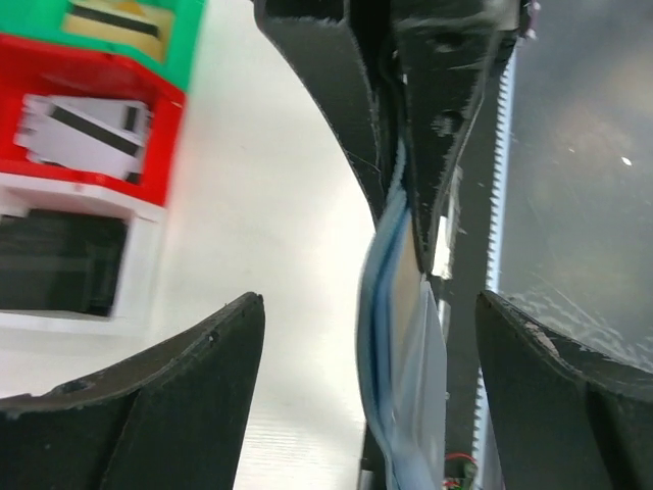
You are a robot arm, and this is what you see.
The real-world distance between the surface at x=640, y=304 and the surface at x=211, y=320 is approximately 22.2 inches.
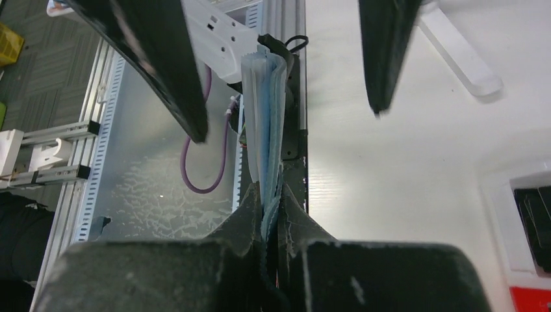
The real-world distance between the surface at x=95, y=160 and the surface at x=397, y=104 is approximately 25.0 inches.
